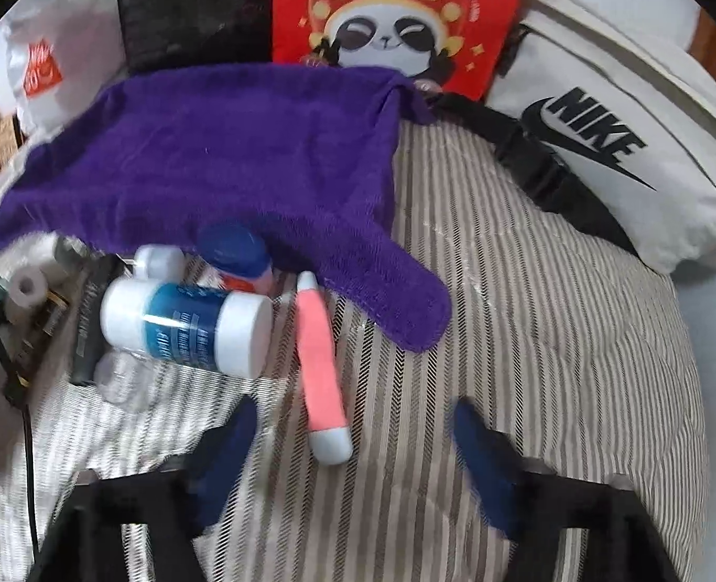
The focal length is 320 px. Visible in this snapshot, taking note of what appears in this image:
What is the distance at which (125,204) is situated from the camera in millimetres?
139

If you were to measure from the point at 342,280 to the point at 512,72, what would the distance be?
28.5cm

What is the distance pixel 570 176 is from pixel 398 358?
20.0cm

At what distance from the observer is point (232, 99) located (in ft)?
0.86

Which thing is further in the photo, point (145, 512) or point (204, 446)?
point (204, 446)

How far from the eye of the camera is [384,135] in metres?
0.19

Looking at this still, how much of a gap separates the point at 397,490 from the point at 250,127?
27.3 cm

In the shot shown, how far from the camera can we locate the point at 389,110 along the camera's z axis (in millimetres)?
218

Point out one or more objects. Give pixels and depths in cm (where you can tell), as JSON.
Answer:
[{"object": "pink tube", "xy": [317, 357], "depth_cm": 13.2}, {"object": "white Nike bag", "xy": [610, 133]}]

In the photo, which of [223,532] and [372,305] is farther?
[372,305]

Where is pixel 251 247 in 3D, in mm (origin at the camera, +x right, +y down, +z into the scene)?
(-46, -19, 132)

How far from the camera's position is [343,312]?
0.16m

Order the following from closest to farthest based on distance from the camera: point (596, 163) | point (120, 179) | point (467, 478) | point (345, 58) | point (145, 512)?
point (145, 512), point (467, 478), point (120, 179), point (596, 163), point (345, 58)

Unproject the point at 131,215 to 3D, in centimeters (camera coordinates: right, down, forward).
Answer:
(-12.3, -4.4, 14.2)

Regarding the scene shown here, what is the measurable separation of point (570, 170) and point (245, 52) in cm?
34.6

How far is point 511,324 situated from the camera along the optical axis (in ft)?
0.55

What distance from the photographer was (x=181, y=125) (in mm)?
238

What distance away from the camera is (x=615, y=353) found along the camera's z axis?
167 millimetres
